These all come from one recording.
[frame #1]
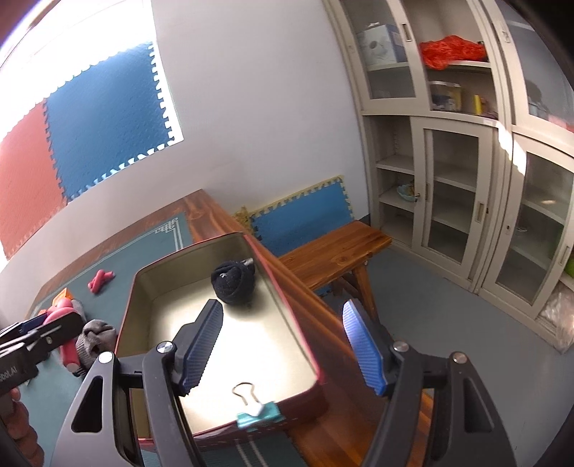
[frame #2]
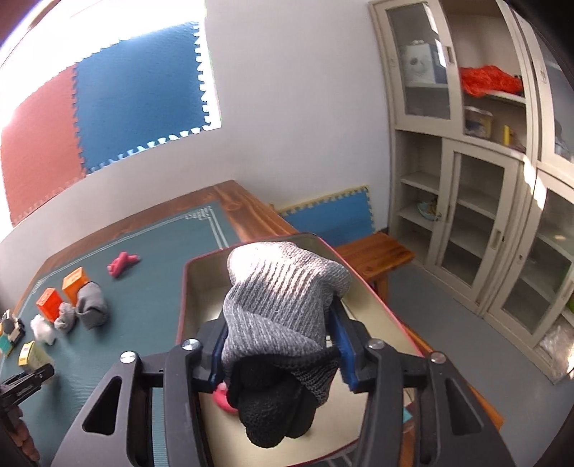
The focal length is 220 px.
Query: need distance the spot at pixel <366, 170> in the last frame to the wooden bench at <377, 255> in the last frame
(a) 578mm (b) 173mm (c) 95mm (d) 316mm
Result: (a)
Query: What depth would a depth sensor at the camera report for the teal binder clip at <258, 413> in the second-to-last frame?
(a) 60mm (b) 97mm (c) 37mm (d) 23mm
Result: (b)
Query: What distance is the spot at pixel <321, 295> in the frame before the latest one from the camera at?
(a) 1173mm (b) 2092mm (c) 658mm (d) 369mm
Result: (a)
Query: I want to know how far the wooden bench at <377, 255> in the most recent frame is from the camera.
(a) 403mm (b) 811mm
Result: (b)
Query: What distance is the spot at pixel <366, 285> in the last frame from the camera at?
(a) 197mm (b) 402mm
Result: (a)
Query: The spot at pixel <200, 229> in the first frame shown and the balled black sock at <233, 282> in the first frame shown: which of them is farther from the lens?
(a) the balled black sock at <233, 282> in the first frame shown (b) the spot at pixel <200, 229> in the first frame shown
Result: (b)
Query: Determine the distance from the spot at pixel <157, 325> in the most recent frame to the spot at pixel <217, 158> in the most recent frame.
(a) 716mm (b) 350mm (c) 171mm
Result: (a)
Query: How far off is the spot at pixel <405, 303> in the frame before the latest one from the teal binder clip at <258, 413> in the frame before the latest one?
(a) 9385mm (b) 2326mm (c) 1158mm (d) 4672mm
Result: (c)
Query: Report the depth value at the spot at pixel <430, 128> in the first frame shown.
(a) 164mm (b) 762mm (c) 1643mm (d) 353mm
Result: (b)
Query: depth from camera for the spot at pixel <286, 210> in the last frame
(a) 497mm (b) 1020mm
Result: (b)
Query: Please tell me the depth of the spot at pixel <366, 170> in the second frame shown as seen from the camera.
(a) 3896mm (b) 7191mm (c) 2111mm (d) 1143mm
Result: (d)
